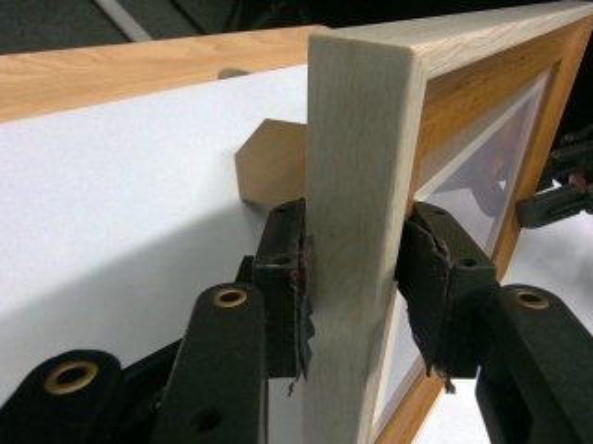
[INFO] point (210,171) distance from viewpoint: 0.30 metres.
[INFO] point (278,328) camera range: 0.08 metres.
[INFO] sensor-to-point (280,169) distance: 0.27 metres.
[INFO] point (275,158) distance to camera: 0.27 metres.
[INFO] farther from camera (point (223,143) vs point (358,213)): Point (223,143).
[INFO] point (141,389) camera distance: 0.07 metres.
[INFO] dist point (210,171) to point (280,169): 0.06 metres.
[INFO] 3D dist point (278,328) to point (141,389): 0.03 metres.
